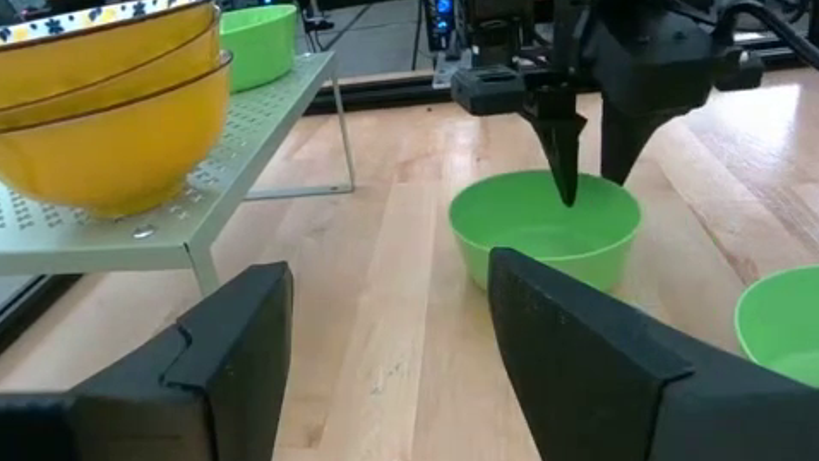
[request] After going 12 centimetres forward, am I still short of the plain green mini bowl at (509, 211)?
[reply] yes
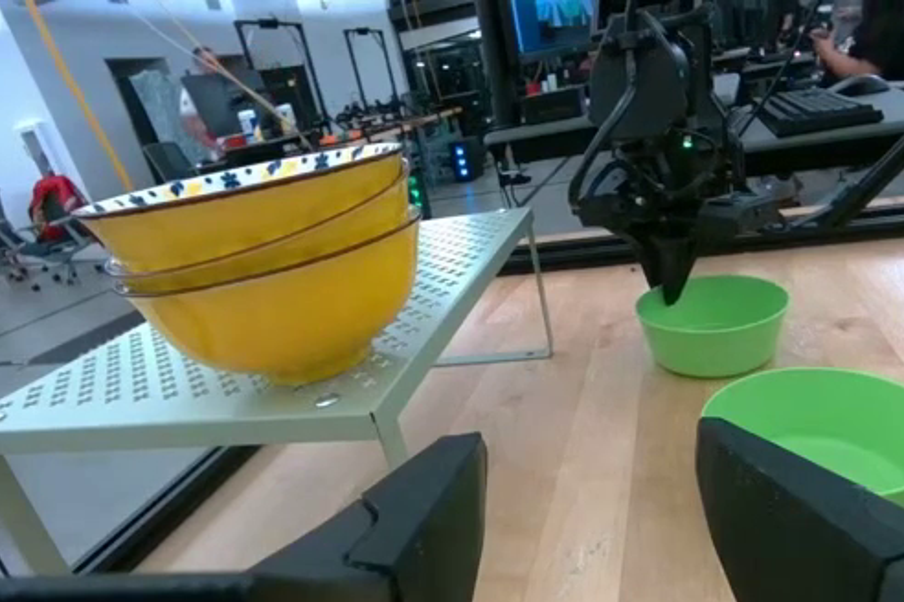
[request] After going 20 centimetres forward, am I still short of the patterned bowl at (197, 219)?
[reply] no
